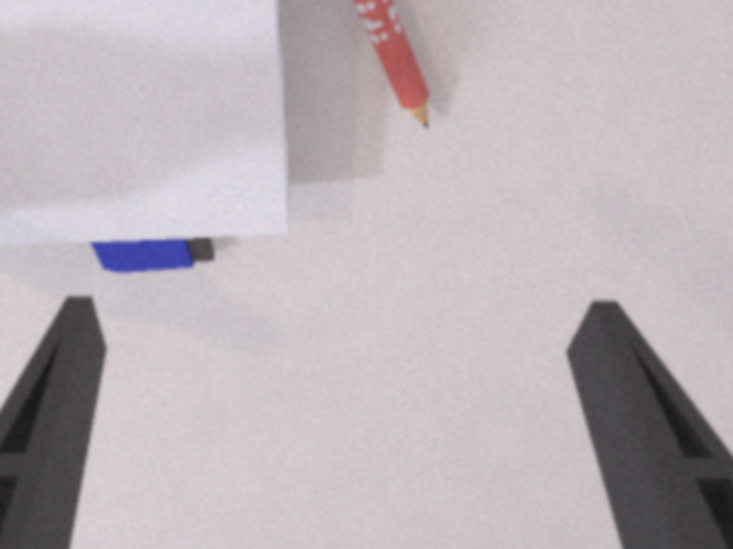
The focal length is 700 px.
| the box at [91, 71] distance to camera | 8 inches |
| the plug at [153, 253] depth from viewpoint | 11 inches |
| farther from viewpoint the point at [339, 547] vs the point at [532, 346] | the point at [339, 547] |
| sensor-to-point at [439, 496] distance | 21 inches |
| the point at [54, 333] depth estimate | 4 inches |
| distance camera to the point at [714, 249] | 13 inches |
